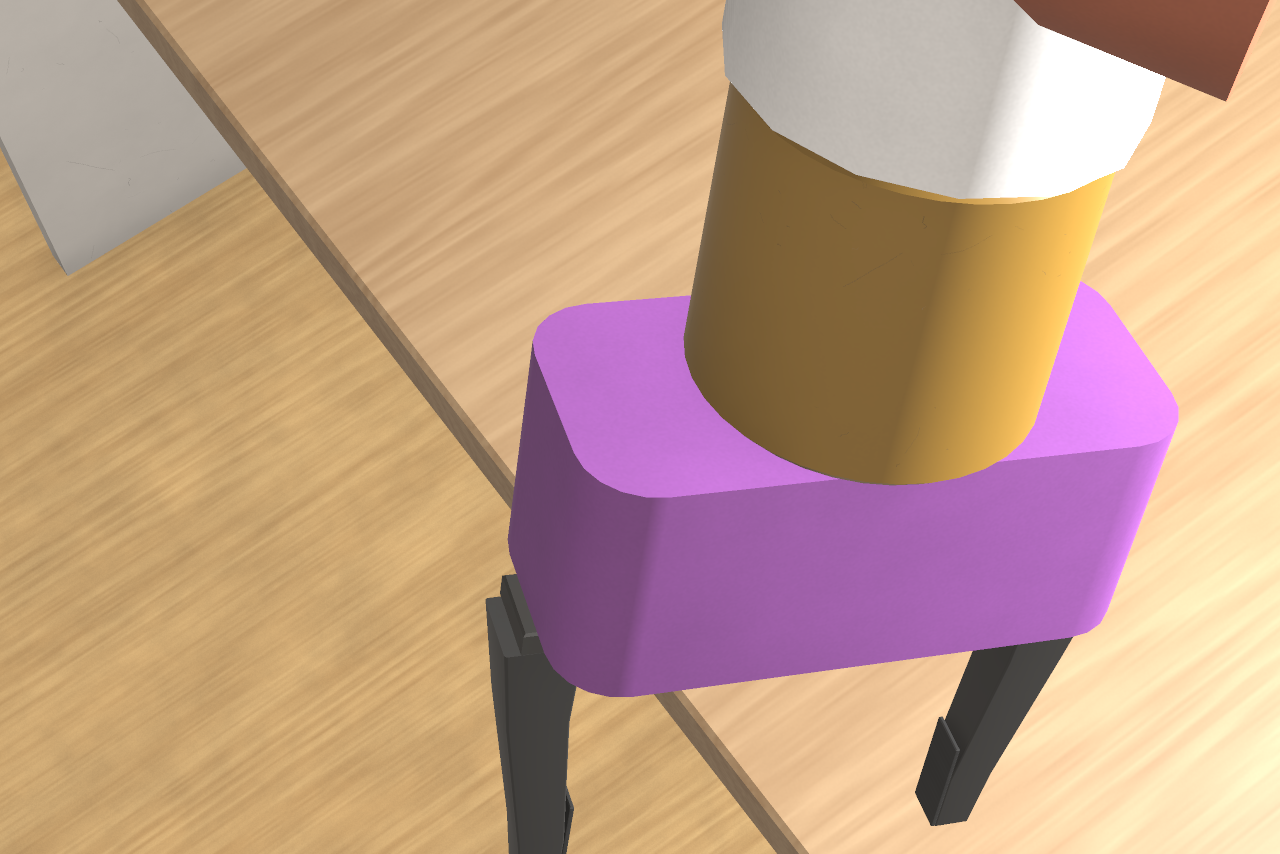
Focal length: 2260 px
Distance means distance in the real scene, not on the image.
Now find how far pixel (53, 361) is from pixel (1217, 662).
Roughly 101.3 centimetres.
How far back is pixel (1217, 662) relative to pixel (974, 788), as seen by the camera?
Roughly 15.9 centimetres.
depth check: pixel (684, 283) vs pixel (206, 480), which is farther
Pixel (206, 480).
